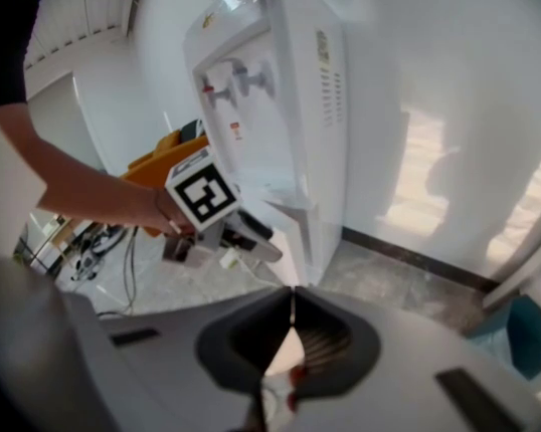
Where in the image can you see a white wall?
[470, 80]

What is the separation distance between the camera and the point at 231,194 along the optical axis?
6.75 inches

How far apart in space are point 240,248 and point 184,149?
857mm

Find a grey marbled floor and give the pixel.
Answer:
(409, 275)

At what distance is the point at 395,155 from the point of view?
0.322m

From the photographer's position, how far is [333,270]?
583 millimetres

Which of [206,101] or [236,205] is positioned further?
[206,101]

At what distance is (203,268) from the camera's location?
2.512 feet

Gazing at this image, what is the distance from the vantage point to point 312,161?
0.844 feet

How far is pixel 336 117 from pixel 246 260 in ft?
2.276

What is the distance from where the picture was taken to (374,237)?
542mm

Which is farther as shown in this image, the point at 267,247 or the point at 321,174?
the point at 321,174

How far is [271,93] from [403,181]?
43.8cm

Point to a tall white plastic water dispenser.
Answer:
[267,91]

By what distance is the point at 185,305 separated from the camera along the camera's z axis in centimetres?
62.0

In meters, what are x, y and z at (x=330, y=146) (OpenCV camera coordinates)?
(0.133, -0.161, 0.305)

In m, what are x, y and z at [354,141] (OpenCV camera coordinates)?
(0.254, -0.235, 0.389)

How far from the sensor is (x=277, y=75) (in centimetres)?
19.8

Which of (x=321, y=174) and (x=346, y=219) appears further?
(x=346, y=219)

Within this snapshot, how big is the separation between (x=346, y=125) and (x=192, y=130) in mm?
1061
